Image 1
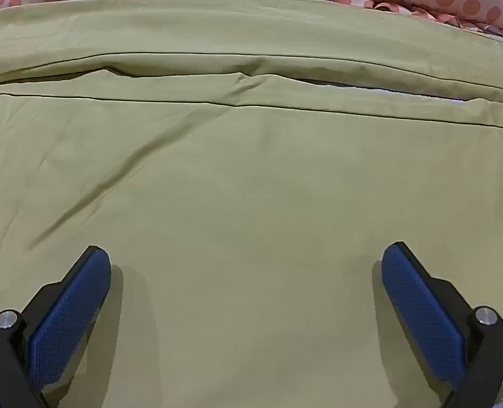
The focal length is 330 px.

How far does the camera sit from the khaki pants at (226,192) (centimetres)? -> 14.1 centimeters
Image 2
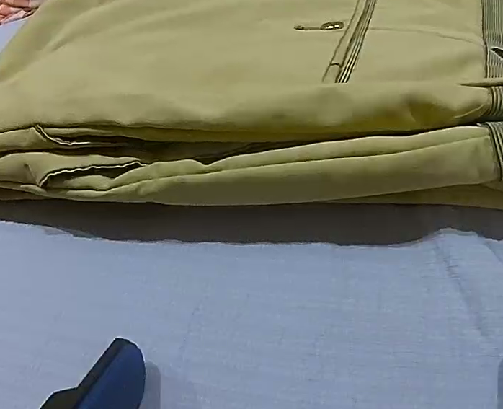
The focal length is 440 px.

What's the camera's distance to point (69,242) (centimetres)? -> 15.6 centimeters
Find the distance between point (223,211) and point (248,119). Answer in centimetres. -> 3.5 centimeters
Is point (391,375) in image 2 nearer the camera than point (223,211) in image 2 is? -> Yes
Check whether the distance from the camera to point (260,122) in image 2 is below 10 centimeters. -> No
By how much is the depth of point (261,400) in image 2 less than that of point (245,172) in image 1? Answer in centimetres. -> 4.3 centimeters
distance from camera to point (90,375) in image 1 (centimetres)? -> 8.6 centimeters
